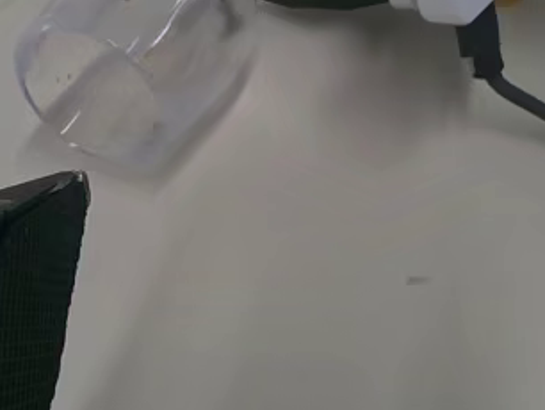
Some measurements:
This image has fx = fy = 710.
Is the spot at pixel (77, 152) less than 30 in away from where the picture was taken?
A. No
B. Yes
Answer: B
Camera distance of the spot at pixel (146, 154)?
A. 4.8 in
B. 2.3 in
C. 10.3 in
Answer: C
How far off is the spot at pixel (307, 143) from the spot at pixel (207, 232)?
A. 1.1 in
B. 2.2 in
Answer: B
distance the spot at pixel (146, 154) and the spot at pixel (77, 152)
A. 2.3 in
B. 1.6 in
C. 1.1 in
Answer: C
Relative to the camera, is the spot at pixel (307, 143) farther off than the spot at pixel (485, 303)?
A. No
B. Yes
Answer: B
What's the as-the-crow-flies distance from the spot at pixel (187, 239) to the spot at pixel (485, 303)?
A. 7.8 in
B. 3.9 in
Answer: B
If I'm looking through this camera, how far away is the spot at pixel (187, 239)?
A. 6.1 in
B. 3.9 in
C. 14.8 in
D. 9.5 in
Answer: D
